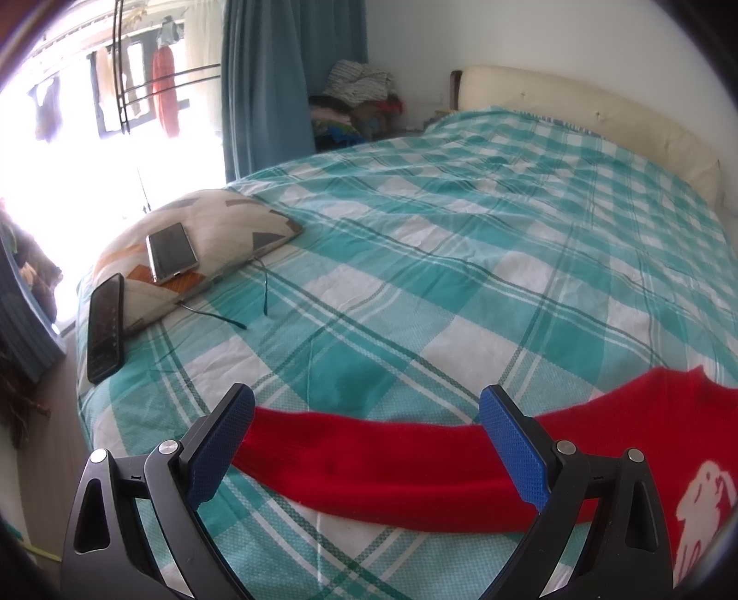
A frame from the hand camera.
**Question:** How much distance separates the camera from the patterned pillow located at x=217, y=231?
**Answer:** 0.414 m

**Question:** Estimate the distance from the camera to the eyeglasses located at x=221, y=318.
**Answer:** 0.318 m

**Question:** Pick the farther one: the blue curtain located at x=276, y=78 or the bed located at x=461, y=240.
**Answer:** the blue curtain

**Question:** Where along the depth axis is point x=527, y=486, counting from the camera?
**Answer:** 0.062 m

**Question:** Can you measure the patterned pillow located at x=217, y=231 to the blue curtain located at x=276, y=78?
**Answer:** 1.432 m

